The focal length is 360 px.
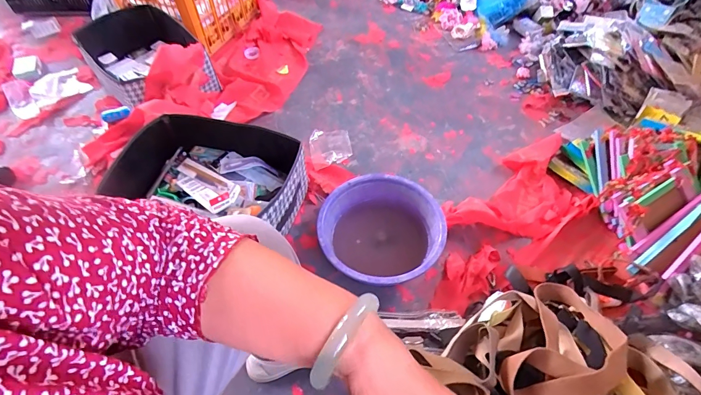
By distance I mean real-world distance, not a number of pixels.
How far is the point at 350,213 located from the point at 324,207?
0.08m

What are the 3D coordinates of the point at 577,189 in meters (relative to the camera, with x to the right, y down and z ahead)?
(0.646, -0.022, 1.036)

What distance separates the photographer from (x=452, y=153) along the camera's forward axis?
1.13 meters

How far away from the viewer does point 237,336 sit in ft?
0.93

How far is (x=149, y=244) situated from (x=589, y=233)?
40.29 inches

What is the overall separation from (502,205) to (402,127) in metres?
0.42

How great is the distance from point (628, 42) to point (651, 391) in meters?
1.03

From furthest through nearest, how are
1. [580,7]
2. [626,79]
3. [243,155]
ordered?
1. [580,7]
2. [626,79]
3. [243,155]

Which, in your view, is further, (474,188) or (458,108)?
(458,108)

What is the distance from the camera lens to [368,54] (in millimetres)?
1443

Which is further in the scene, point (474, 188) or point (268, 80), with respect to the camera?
point (268, 80)

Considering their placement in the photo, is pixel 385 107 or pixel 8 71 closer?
pixel 385 107

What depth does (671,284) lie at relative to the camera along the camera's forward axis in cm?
73.9

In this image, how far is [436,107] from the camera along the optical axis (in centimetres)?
126.7

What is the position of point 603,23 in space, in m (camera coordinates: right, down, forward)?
(0.867, -0.598, 1.252)

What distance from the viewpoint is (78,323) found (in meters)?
0.22

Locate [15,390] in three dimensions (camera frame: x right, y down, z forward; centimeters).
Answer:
(-16.5, 9.5, 17.9)

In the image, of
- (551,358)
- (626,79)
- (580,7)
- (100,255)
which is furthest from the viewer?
(580,7)

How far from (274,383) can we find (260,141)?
587 mm

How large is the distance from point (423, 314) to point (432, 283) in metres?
0.10

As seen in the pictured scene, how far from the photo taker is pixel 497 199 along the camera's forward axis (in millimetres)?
987

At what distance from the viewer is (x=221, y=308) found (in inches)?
11.08

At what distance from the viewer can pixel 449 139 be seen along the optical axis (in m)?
1.18
